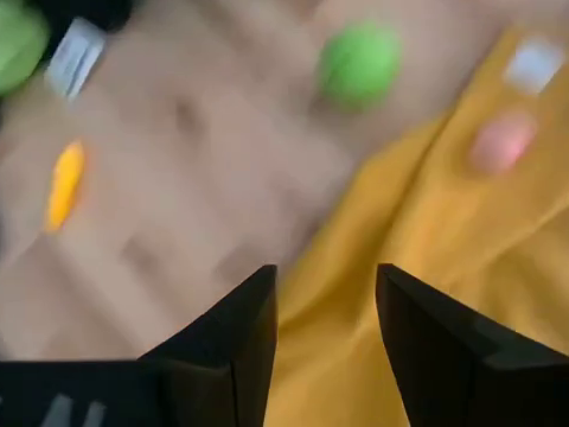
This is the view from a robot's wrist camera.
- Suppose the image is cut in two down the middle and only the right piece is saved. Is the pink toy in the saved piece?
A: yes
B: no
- A: yes
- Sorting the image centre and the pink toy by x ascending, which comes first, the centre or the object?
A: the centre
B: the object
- A: the centre
